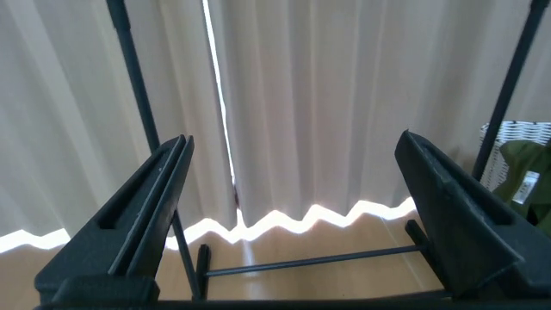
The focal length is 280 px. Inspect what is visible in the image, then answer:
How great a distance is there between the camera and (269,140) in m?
0.94

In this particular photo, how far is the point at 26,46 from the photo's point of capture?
745 millimetres

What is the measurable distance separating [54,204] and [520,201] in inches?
53.90

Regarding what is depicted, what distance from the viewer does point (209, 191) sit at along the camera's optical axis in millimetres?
1033

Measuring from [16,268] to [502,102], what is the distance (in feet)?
5.35

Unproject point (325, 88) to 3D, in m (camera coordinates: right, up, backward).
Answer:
(0.162, 0.204, -0.853)

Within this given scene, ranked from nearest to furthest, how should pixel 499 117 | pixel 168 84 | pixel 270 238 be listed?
pixel 499 117
pixel 168 84
pixel 270 238

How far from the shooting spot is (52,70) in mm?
777

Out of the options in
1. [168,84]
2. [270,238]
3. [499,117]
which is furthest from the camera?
[270,238]

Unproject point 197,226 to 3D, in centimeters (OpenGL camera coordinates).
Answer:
(-29.1, -27.8, -109.6)

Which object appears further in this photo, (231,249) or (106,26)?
(231,249)

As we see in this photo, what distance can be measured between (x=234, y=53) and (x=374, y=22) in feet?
1.28

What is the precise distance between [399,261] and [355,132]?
464 millimetres

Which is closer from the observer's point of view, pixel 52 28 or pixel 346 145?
pixel 52 28

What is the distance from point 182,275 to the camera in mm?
970

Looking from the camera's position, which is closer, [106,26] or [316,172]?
[106,26]

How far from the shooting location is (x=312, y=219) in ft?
3.66

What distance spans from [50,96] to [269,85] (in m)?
0.66

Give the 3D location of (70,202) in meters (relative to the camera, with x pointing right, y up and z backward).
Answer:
(-0.747, -0.177, -1.029)

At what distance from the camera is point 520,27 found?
0.79m

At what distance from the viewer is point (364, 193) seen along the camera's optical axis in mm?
1095

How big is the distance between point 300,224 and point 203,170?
0.43m

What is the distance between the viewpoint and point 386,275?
2.956ft
